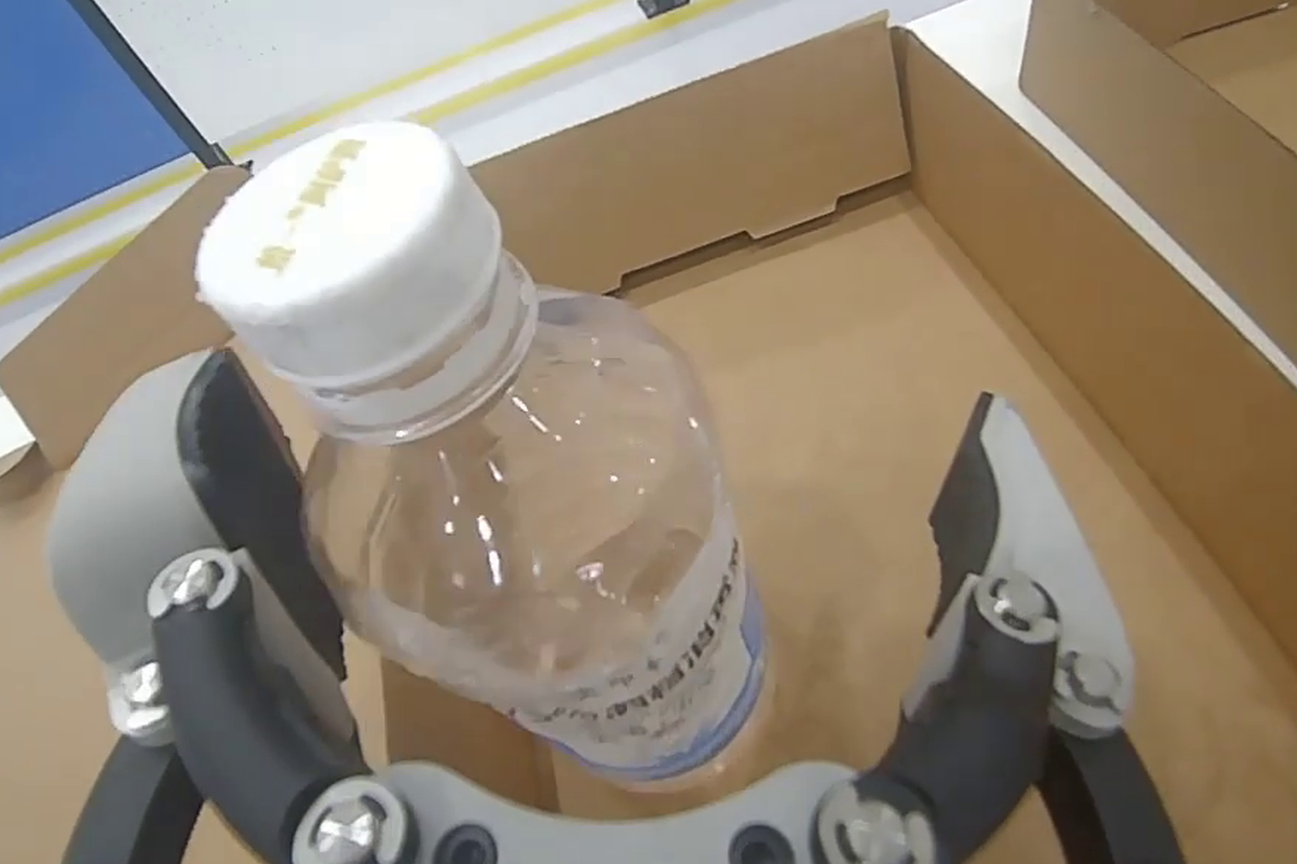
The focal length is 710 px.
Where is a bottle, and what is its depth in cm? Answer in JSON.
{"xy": [518, 515], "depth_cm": 9.0}
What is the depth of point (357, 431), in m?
0.086
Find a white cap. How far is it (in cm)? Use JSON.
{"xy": [361, 249], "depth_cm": 7.0}
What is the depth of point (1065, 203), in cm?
20.5
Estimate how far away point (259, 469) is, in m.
0.107
